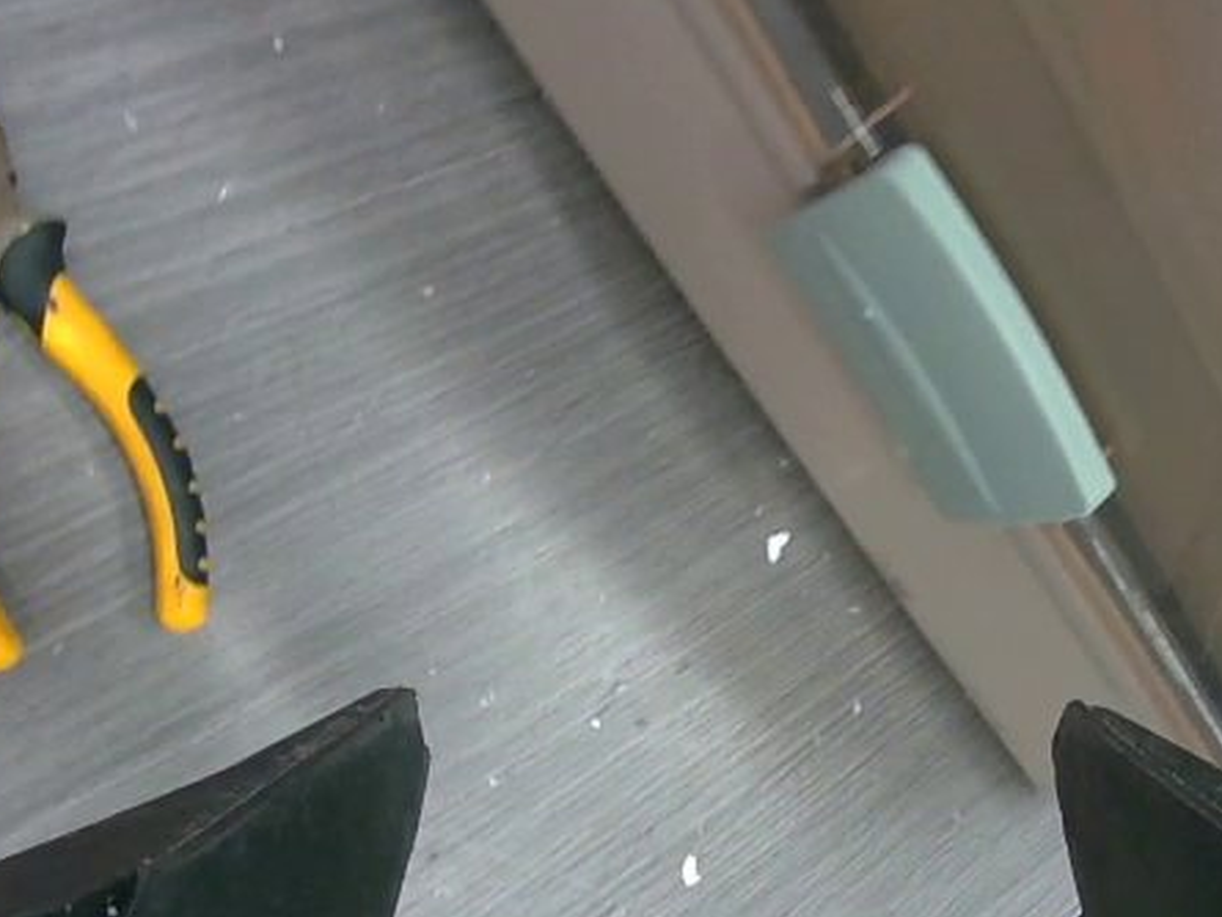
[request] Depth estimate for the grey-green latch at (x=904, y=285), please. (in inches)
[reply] 8.8 in, roughly.
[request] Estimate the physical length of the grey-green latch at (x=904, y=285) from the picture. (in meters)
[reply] Around 0.088 m, longest side.
